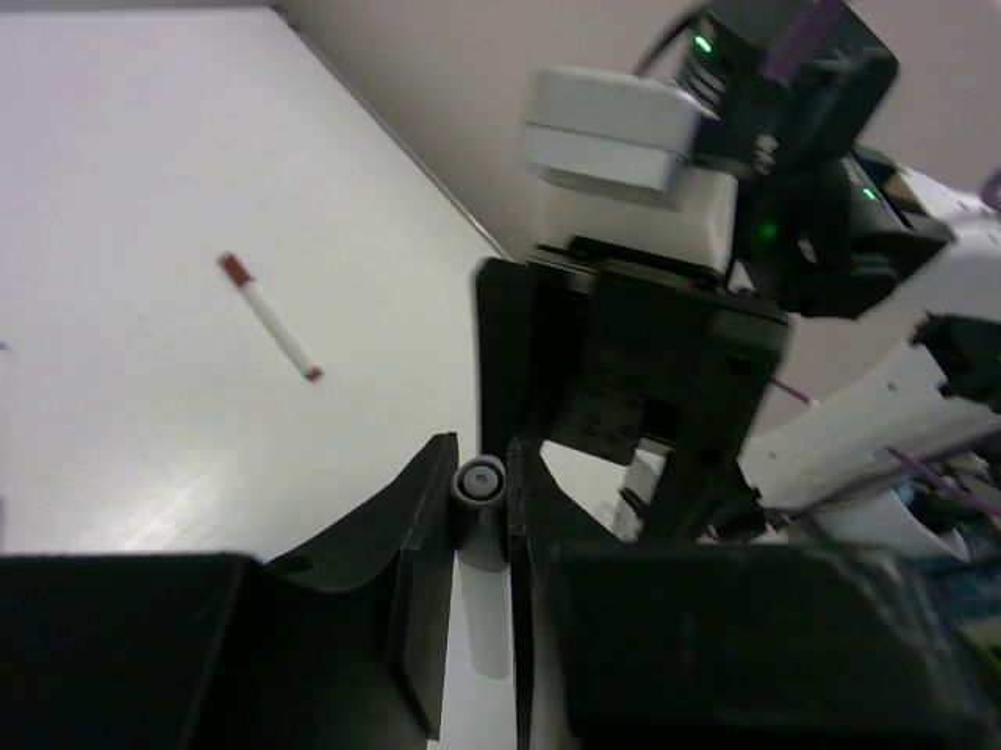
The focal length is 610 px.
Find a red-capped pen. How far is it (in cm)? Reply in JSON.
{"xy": [269, 317], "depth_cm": 48.7}
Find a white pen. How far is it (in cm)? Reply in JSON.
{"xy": [479, 524], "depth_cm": 12.5}
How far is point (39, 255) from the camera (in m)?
0.390
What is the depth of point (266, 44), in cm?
68.9
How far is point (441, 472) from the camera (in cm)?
11.7
